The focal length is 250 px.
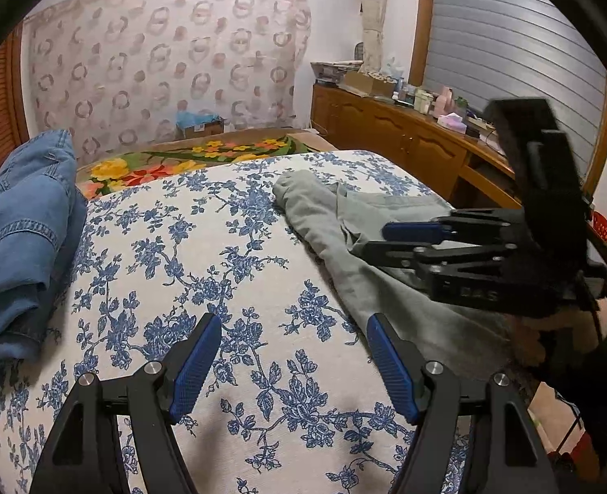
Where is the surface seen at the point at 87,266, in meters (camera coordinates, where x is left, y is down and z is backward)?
(0.210, 0.017, -0.179)

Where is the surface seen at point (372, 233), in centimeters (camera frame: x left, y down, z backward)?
(-6.6, -1.3, -23.7)

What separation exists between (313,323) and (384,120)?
5.055 feet

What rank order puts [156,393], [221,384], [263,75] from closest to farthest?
1. [156,393]
2. [221,384]
3. [263,75]

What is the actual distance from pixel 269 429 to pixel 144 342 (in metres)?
0.103

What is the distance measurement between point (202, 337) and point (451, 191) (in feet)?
4.457

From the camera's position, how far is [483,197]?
1104 mm

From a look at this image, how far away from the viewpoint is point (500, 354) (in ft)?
0.494

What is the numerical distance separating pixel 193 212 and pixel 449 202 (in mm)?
1301

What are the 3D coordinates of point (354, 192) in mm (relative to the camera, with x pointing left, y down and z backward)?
(-64, -69, -311)

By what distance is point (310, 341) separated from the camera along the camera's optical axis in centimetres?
16.1

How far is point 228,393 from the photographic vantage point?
0.127m

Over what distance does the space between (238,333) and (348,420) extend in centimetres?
9.2

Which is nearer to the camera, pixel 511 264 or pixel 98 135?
pixel 511 264

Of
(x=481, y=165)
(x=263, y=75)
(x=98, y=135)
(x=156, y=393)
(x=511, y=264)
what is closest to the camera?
(x=156, y=393)

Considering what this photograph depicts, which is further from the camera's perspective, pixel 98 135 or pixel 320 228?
pixel 98 135

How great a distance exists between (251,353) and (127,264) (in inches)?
5.68

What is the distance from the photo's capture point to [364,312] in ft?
0.562

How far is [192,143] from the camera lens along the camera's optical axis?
1107mm

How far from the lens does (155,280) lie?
0.597 ft

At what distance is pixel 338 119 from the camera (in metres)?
1.740

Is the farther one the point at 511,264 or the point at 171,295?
the point at 171,295

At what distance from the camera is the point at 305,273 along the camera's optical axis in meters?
0.208
